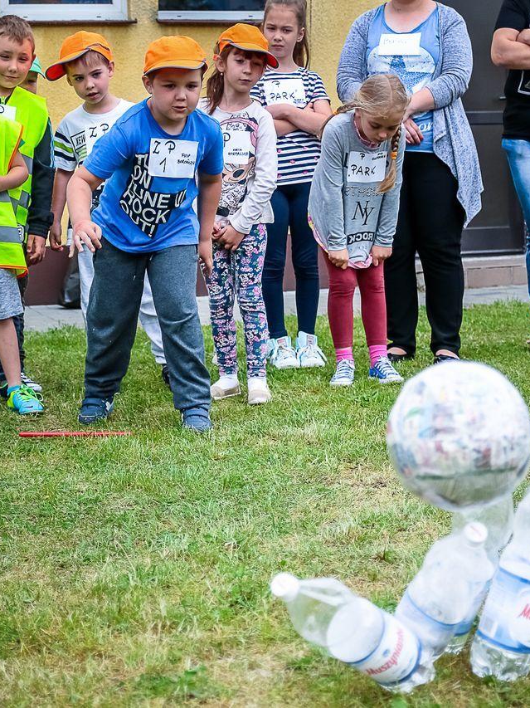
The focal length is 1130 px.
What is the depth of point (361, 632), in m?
2.156
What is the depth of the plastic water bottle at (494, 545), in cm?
253.7
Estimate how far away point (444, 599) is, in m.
2.244
